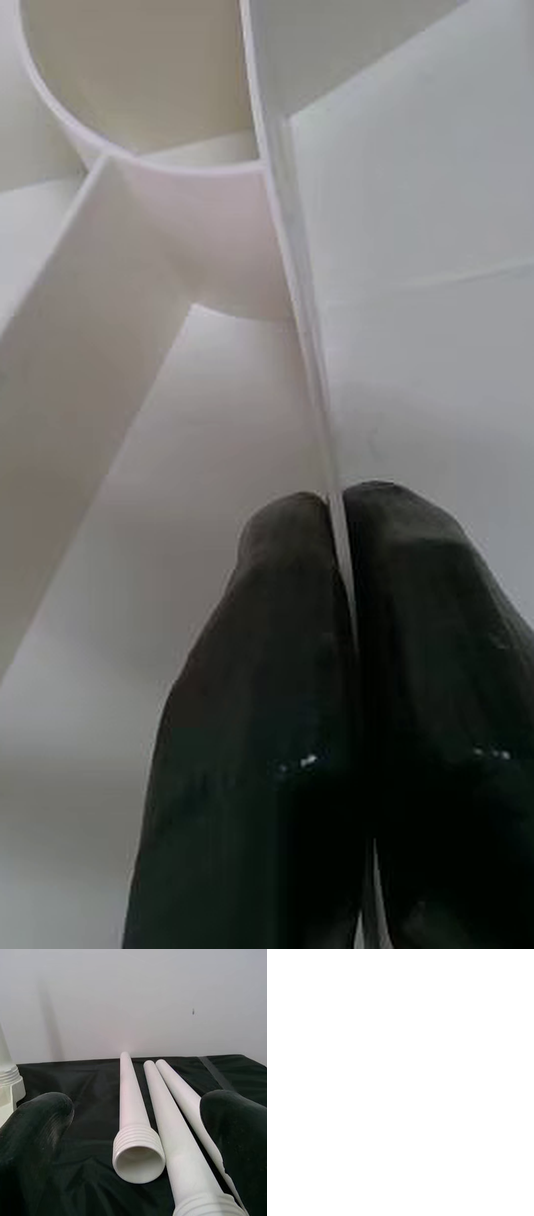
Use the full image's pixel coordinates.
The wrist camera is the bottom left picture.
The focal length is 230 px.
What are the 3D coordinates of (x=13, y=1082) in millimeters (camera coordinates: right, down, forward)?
(-197, -1, 356)

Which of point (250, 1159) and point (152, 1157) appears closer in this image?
point (250, 1159)

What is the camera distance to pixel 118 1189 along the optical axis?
0.218 metres

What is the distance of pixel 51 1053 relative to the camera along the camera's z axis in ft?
1.909

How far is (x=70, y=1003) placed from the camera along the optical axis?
54.0 centimetres

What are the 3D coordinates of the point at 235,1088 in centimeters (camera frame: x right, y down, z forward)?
(19.4, 1.1, 44.2)

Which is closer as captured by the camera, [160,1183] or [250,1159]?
[250,1159]

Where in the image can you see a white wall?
[162, 999]

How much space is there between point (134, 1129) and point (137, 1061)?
1.126ft

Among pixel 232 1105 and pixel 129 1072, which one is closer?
pixel 232 1105

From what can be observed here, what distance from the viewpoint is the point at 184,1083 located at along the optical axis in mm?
392

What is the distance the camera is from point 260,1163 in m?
0.068

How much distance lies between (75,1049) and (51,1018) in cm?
9.9

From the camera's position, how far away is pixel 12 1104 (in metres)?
0.345

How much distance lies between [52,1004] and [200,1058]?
39.4 centimetres

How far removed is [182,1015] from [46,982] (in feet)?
1.101

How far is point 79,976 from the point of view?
52.0cm

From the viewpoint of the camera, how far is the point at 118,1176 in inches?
9.23
